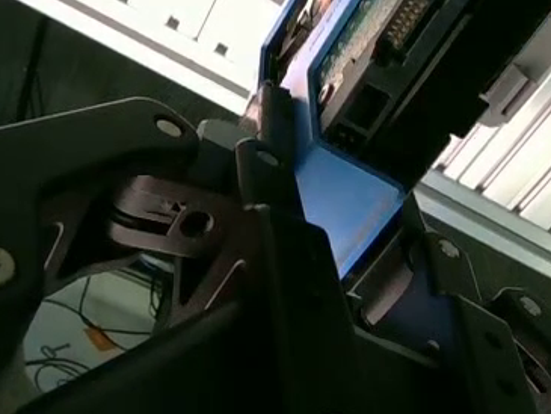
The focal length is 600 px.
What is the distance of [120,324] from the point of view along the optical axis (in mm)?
1507

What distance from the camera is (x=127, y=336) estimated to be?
1.526 m

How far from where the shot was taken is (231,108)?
465 mm

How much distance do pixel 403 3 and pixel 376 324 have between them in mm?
67

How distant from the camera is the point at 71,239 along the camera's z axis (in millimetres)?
100

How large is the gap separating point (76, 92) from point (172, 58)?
96.1 cm

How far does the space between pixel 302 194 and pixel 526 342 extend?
56 millimetres

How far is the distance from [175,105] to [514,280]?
95.2 centimetres

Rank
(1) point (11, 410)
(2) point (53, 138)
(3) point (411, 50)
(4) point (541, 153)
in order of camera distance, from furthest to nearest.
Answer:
(4) point (541, 153)
(3) point (411, 50)
(2) point (53, 138)
(1) point (11, 410)

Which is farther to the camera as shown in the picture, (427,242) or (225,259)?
(427,242)

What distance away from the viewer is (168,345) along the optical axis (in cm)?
7.7

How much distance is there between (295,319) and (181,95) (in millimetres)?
1279

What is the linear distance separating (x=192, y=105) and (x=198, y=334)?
1.281 m

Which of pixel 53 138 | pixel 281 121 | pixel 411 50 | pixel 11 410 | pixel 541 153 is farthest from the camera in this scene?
pixel 541 153

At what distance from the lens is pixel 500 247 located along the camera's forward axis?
52.1cm

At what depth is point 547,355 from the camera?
11.6 centimetres

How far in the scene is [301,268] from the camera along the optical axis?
91 millimetres

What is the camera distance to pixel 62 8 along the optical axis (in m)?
0.434

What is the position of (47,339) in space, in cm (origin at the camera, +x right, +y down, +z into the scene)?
(-59.4, 34.4, 156.7)

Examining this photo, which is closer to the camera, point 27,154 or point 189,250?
point 27,154

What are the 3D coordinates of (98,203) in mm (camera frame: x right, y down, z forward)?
(-31, -1, 104)

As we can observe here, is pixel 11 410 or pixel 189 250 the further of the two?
pixel 189 250

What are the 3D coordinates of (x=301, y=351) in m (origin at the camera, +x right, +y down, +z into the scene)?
(0.003, 0.018, 0.077)
